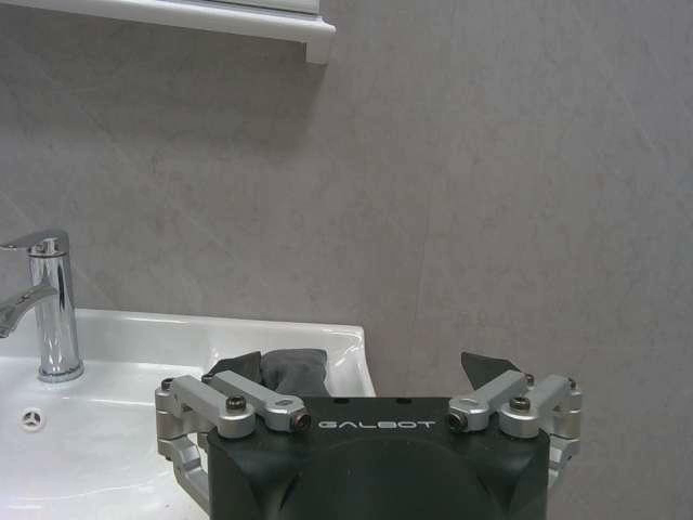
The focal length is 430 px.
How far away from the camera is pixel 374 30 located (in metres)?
0.560

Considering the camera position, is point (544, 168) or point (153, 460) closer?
point (153, 460)

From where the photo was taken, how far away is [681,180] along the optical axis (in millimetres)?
640

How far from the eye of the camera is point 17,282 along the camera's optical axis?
589 millimetres

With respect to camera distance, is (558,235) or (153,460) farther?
(558,235)

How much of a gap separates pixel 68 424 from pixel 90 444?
0.037 m

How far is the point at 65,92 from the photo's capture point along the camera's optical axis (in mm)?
544

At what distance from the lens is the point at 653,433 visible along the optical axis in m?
0.733

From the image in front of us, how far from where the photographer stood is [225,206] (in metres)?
0.592

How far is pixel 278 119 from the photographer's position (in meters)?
0.574

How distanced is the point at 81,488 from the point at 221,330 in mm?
240

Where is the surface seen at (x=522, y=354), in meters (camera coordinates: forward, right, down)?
(0.680, 0.294, 0.150)

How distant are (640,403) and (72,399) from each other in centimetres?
87.2

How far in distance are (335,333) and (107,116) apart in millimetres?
426

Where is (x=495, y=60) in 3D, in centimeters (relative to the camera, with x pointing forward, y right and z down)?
(58.1, 21.4, -28.0)

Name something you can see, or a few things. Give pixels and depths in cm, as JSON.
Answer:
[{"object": "towel", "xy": [284, 367], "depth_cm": 51.3}]

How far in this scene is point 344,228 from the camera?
61.3 cm

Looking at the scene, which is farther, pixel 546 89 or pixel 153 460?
pixel 546 89
